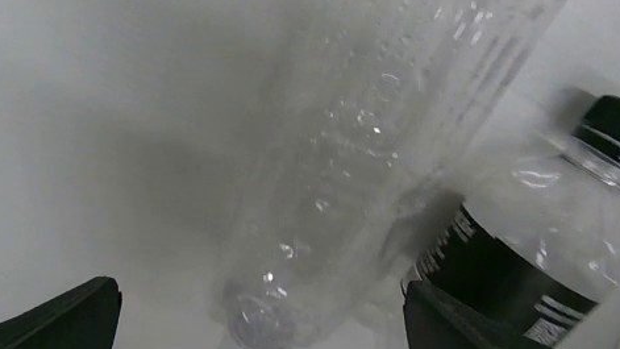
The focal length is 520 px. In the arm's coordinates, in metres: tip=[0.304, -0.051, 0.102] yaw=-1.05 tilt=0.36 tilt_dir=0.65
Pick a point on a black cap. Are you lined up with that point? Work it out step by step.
Black cap: at (619, 128)
Spot straight below the gripper: (276, 168)
Gap right in the picture ≈ 0.120 m
Gap up in the picture ≈ 0.032 m
Picture right, in the arm's axes = (cos(yaw), sin(yaw)) = (cos(-1.05), sin(-1.05)) = (0.498, -0.867)
Picture up, in the arm's axes = (-sin(yaw), cos(yaw)) = (0.867, 0.498)
Move = gap right × picture right + gap up × picture up = 0.120 × (0.498, -0.867) + 0.032 × (0.867, 0.498) = (0.088, -0.088) m
Target = tip + move = (0.304, -0.051) + (0.088, -0.088) = (0.392, -0.139) m
Distance to move = √(0.088² + (-0.088)²) = 0.124 m
Lined up (within 0.02 m)? 0.124 ≥ 0.02, so no
